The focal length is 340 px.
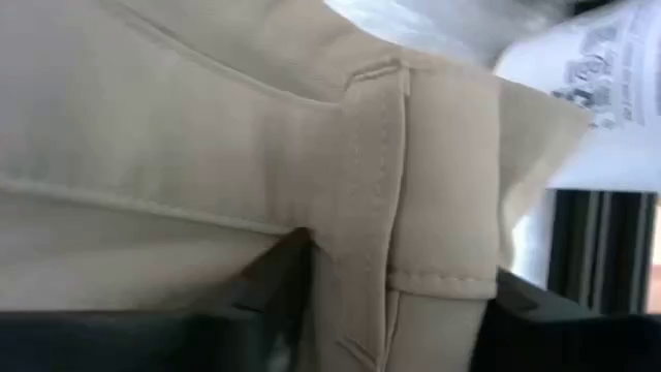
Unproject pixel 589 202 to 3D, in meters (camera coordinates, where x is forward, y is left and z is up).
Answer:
(0.199, -0.153, -0.009)

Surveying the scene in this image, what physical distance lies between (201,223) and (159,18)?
0.221 feet

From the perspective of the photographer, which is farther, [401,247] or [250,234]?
[250,234]

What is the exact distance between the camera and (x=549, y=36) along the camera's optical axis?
152 mm

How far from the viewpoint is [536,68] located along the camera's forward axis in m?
0.148

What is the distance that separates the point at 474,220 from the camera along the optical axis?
0.075 meters

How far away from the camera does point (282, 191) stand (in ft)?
0.393

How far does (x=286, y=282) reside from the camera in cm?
7.3

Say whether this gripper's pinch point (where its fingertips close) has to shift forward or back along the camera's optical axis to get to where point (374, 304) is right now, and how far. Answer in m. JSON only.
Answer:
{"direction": "back", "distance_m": 0.029}

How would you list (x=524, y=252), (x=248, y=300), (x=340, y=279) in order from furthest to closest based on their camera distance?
(x=524, y=252)
(x=340, y=279)
(x=248, y=300)

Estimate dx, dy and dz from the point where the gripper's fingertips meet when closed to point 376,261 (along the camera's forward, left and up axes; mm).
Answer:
(-29, 0, 1)

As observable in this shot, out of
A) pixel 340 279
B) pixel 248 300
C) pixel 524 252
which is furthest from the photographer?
pixel 524 252

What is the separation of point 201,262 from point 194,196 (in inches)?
0.85

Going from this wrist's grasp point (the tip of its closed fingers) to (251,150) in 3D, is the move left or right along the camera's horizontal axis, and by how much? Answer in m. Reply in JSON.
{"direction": "left", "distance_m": 0.040}

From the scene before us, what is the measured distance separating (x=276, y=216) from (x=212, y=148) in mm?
32

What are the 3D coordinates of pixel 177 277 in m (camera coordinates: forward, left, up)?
(0.105, 0.049, -0.028)

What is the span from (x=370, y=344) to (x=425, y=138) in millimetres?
51

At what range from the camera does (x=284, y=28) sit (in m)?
0.124

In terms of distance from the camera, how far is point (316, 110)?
121 millimetres

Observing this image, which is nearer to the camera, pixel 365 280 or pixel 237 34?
pixel 365 280

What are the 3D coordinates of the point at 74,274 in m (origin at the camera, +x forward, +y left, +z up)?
(0.095, 0.075, -0.025)

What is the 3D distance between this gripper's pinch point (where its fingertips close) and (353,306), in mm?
27

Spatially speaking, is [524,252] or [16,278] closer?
[16,278]

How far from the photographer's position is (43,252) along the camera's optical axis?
94 mm

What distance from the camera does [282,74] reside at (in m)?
0.124

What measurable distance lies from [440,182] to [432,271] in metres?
0.020

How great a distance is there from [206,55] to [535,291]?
11.8cm
